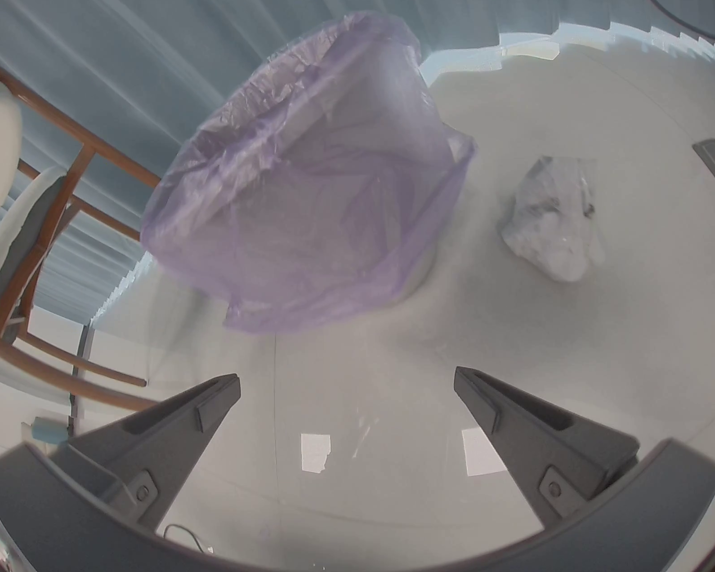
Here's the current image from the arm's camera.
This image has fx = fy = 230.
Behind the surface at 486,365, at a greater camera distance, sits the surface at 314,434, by 2 inches.
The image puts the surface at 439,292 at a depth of 10 inches.
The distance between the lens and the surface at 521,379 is 7 inches.
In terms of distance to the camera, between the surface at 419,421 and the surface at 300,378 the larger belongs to the surface at 300,378.
